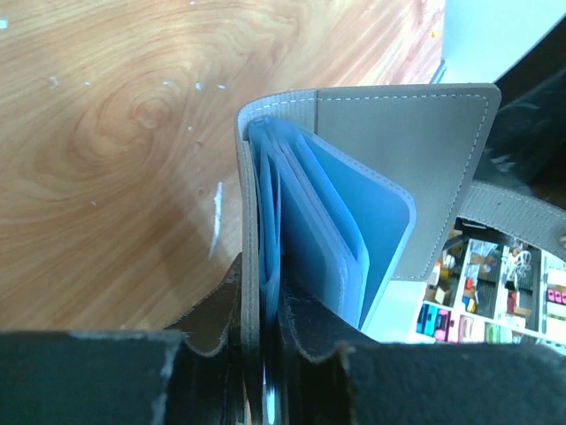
As far as I can tell, the point at x=19, y=255 is 3.8 inches from the camera.
The 3D distance between the point at x=486, y=182 and the point at x=28, y=75 comes to 6.6 inches.
Looking through the camera, the point at x=486, y=182 is about 6.5 inches away.
The point at x=131, y=96 sits 4.6 inches from the camera.
The direct distance between the point at x=19, y=255 and the point at x=297, y=282 works out to 2.9 inches.
Measured from the camera, the point at x=520, y=158 is 6.1 inches away.
Comparing how far the point at x=481, y=306 and the point at x=297, y=282 are from the camera, the nearer is the point at x=297, y=282.
The estimated depth of the point at x=28, y=75 from the camera is 3.6 inches.
